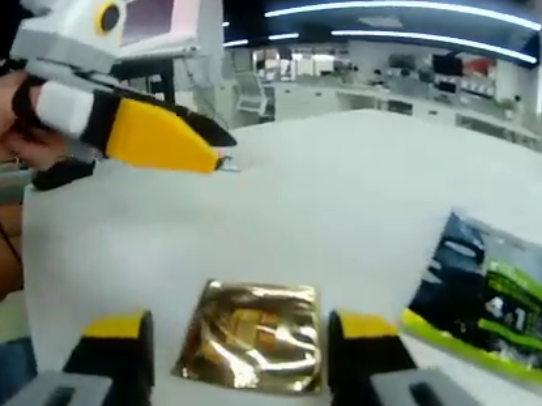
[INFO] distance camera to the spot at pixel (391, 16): 3.742 metres
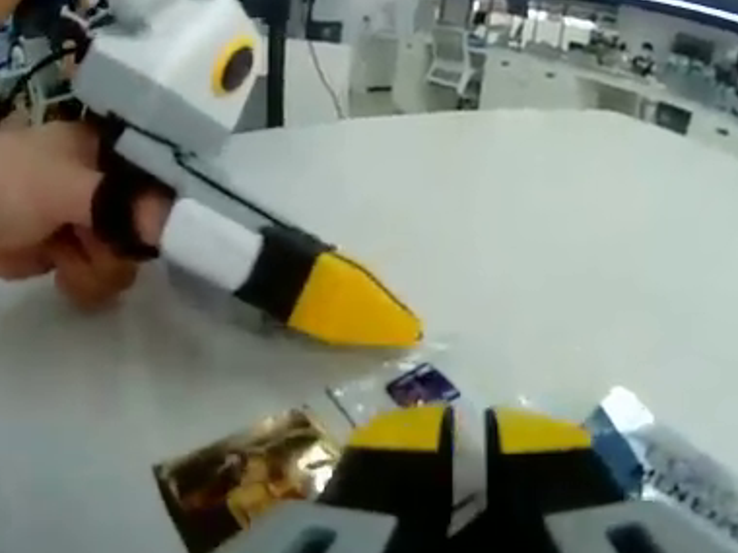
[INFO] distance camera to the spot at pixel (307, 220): 0.273 metres
